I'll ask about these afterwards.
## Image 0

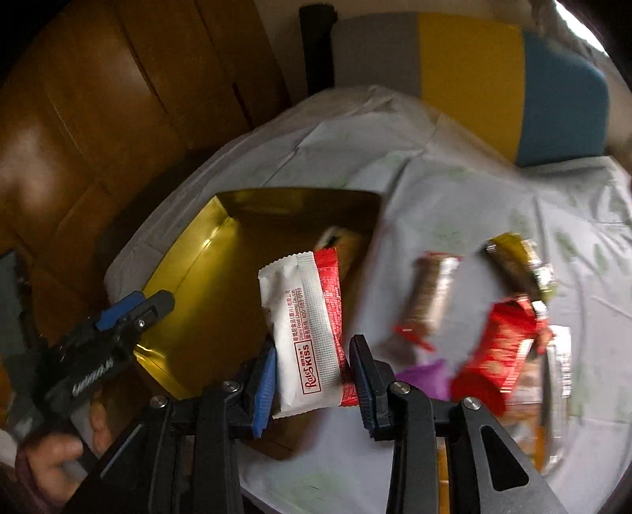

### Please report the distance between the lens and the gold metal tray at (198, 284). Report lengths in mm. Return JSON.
{"result_mm": 319}

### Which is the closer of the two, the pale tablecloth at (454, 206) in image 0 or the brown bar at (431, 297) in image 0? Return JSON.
{"result": "brown bar"}

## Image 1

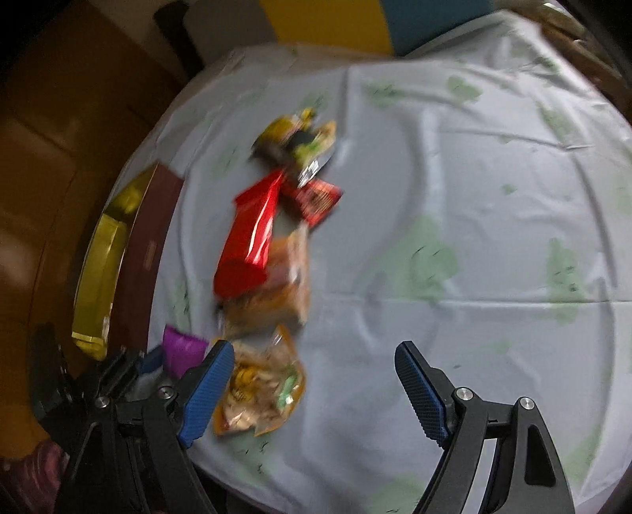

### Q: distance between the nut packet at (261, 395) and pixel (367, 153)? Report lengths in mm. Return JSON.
{"result_mm": 218}

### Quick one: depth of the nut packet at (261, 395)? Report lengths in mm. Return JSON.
{"result_mm": 142}

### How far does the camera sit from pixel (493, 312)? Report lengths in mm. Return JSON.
{"result_mm": 127}

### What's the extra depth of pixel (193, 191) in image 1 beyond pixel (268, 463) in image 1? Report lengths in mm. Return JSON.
{"result_mm": 136}

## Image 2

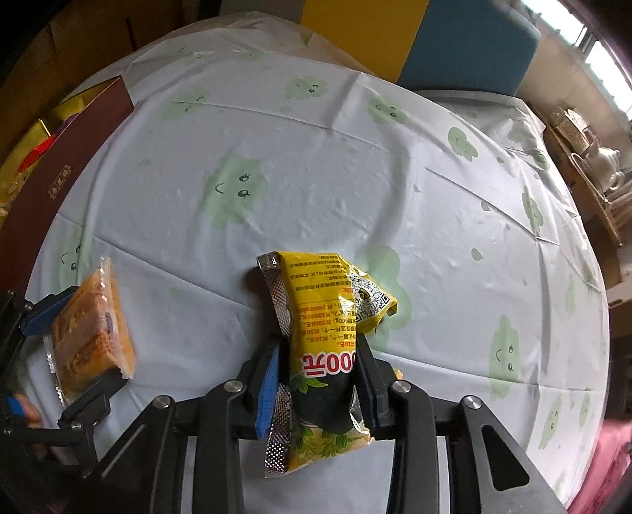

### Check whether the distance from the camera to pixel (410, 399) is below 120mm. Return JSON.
{"result": true}

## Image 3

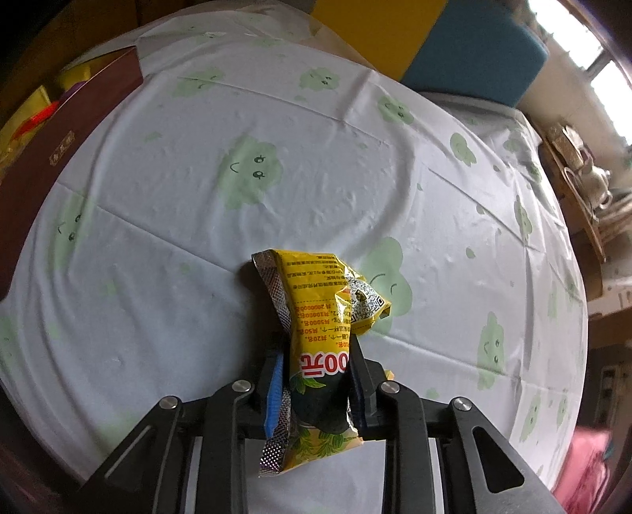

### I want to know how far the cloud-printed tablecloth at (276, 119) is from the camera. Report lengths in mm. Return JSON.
{"result_mm": 175}

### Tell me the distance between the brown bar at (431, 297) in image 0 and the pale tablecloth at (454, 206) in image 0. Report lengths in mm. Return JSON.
{"result_mm": 167}

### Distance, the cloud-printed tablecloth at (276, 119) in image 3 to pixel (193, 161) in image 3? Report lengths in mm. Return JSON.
{"result_mm": 81}

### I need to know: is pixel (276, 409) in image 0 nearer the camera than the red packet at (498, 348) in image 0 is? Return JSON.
{"result": true}

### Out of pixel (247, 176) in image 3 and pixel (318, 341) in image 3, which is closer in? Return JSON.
{"result": "pixel (318, 341) in image 3"}

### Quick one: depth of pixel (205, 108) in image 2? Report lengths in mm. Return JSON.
{"result_mm": 183}

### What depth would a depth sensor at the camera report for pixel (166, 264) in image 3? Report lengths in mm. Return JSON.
{"result_mm": 123}

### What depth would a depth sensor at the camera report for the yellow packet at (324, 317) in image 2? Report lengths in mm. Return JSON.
{"result_mm": 104}

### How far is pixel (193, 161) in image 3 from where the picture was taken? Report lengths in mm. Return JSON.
{"result_mm": 145}

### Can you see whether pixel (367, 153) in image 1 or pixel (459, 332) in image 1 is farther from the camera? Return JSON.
{"result": "pixel (367, 153) in image 1"}

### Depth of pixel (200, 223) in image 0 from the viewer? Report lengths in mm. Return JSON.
{"result_mm": 348}

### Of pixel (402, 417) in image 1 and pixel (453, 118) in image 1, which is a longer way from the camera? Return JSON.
{"result": "pixel (453, 118) in image 1"}

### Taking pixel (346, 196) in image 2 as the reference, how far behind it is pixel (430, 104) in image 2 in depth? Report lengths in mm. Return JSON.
{"result_mm": 76}

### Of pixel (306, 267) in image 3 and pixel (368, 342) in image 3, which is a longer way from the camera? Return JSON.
{"result": "pixel (368, 342) in image 3"}

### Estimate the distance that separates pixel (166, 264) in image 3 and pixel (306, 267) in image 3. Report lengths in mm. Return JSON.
{"result_mm": 83}

